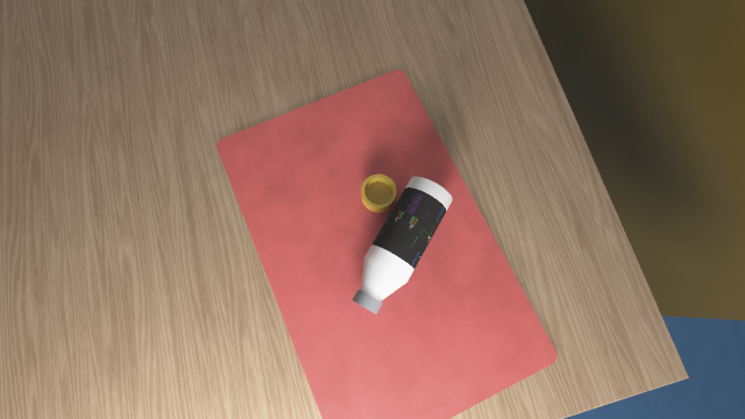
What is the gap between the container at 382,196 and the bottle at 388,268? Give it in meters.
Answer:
0.005 meters.
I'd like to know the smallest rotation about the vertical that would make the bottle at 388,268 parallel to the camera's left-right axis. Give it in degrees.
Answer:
60°.
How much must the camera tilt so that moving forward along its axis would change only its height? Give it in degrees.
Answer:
14°.
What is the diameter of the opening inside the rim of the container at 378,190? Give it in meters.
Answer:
0.033 meters.
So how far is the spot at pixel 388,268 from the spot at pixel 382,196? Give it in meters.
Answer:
0.101 meters.
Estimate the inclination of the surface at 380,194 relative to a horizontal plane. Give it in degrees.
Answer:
0°.
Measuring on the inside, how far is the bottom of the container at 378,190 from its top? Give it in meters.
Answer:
0.016 meters.
